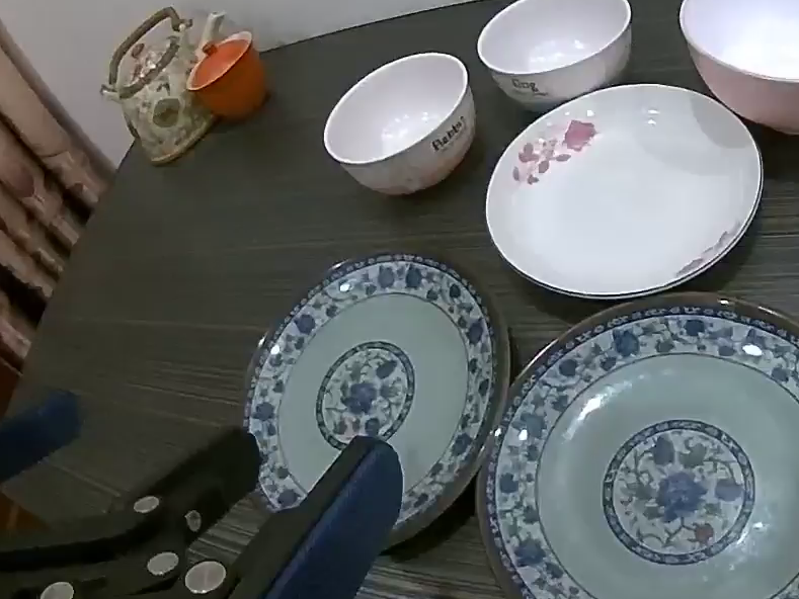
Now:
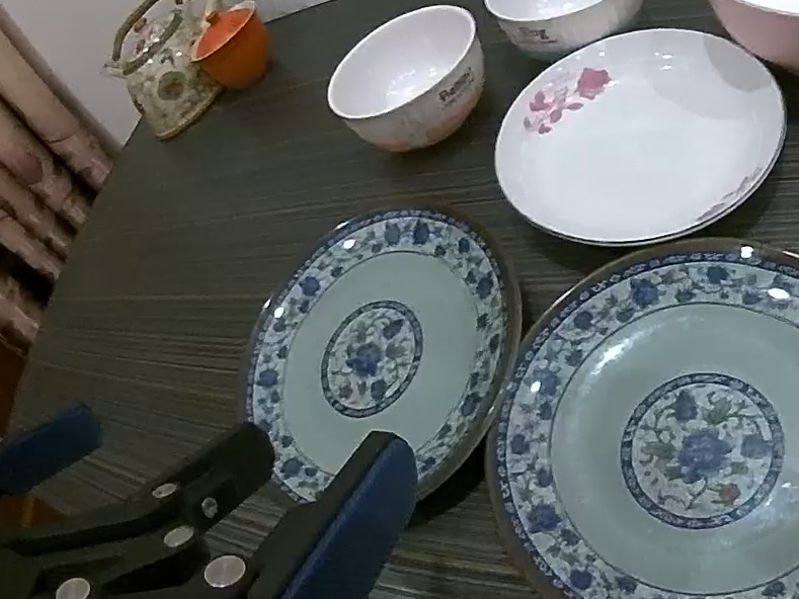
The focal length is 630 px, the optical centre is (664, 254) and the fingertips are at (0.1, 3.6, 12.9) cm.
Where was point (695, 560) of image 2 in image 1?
[672, 593]
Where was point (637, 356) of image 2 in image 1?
[619, 403]
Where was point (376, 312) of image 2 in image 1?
[370, 352]
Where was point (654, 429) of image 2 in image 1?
[634, 471]
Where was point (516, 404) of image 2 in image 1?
[505, 445]
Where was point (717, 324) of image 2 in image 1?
[694, 374]
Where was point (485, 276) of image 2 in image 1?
[475, 322]
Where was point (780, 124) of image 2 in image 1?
[758, 182]
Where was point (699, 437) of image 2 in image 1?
[676, 480]
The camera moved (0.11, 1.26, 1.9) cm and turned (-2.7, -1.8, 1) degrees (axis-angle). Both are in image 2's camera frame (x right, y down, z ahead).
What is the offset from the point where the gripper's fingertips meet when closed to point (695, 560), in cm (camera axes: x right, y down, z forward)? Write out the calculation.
Same point in image 1: (672, 593)
Lens distortion: too large to triangulate
Depth ≈ 24.3 cm
Right of the camera ≈ 1.3 cm
Down from the camera ≈ 12.9 cm
Offset = (right, down, depth) - fingertips = (1.3, 12.9, 24.3) - (0.1, 3.6, 12.9) = (1.2, 9.3, 11.4) cm
Between the fingers? no
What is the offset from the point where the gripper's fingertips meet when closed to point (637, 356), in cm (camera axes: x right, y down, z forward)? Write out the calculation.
Same point in image 1: (619, 403)
Lens distortion: too large to triangulate
Depth ≈ 29.9 cm
Right of the camera = (x - centre x) × depth / focal length = (637 - 664) × 29.9 / 630 = -1.3 cm
Down from the camera = (y - centre y) × depth / focal length = (356 - 254) × 29.9 / 630 = 4.8 cm
Offset = (right, down, depth) - fingertips = (-1.3, 4.8, 29.9) - (0.1, 3.6, 12.9) = (-1.4, 1.2, 17.0) cm
Between the fingers? no
